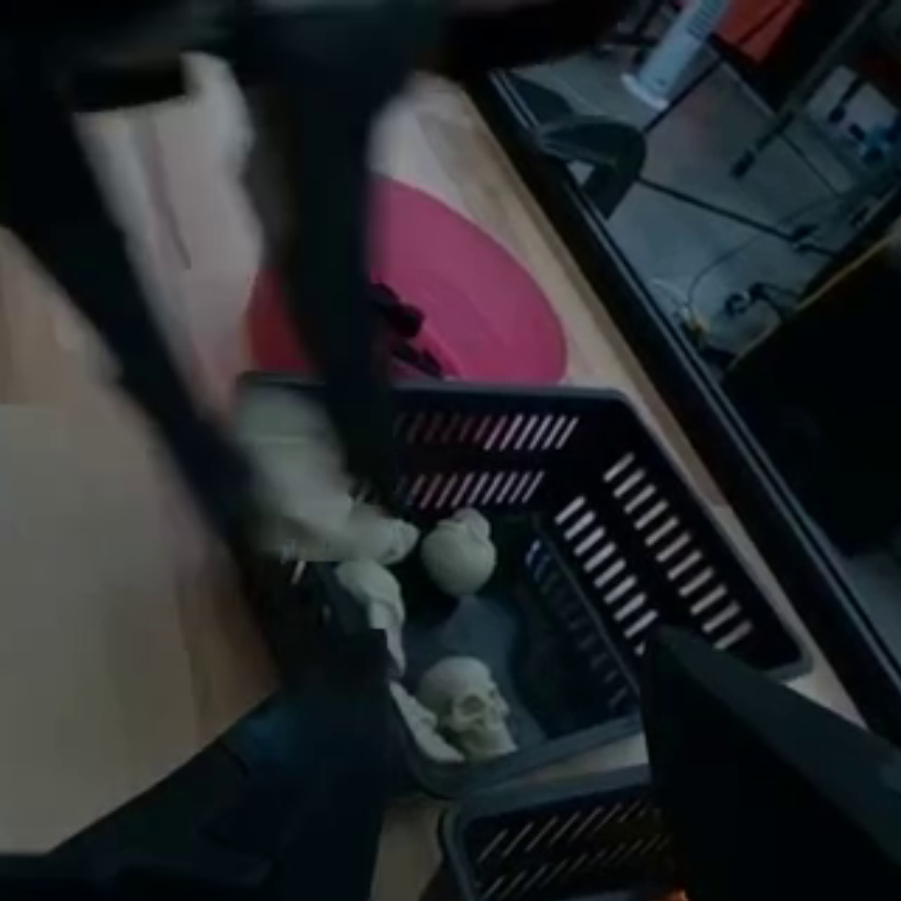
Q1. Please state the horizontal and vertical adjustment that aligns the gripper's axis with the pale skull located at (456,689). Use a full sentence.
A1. The alignment correction needed for the pale skull located at (456,689) in the tool frame is 0.3 centimetres left and 7.3 centimetres down.

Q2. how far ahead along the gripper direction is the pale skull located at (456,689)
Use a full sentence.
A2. Moving straight along its axis, the tool tip reaches the level of the pale skull located at (456,689) after 11.4 centimetres.

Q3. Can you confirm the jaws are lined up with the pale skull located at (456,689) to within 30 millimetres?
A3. No.

